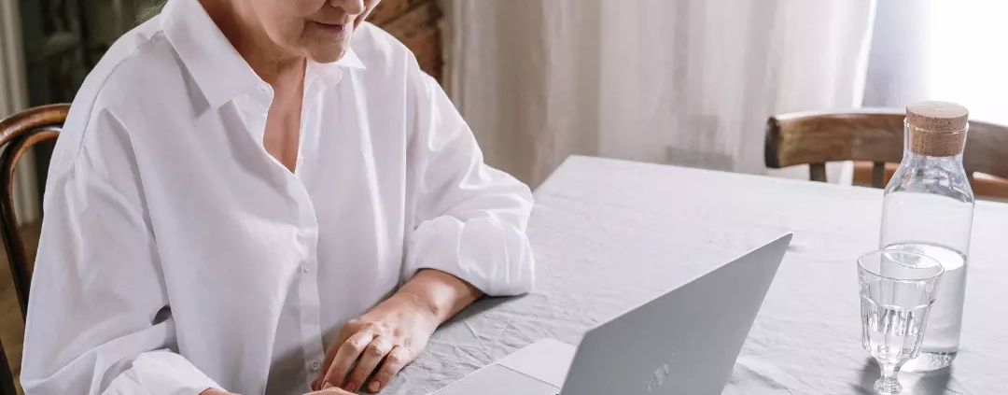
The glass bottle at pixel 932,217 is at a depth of 169.0 centimeters.
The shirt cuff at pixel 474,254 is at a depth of 185.9 centimeters.
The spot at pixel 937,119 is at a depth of 160.5 centimeters.
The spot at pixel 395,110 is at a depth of 193.3 centimeters.
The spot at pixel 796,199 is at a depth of 216.5 centimeters.
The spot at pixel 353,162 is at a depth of 186.8 centimeters.
